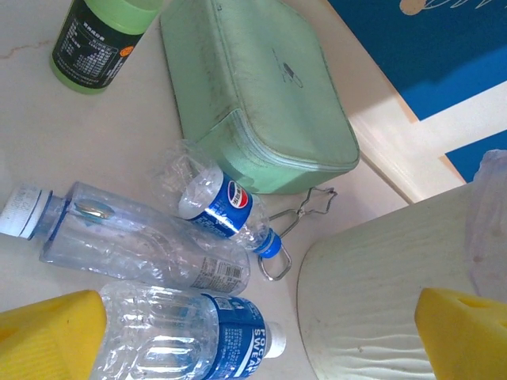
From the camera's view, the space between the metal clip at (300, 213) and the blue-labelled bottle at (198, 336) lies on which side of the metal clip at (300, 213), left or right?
left
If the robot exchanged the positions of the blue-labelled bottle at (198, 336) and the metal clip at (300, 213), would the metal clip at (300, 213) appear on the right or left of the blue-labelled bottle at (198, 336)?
left
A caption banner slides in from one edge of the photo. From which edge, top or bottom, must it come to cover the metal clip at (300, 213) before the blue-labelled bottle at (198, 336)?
top
